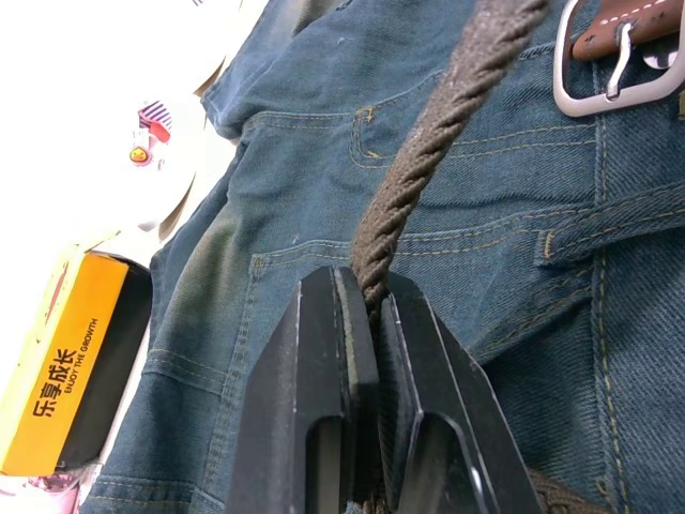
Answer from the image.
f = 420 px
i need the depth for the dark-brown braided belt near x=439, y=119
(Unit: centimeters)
8

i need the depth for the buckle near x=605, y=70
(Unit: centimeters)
13

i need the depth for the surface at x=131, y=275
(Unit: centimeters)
41

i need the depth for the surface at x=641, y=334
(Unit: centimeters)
10

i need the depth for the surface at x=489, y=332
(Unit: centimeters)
13

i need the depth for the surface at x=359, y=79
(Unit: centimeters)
24

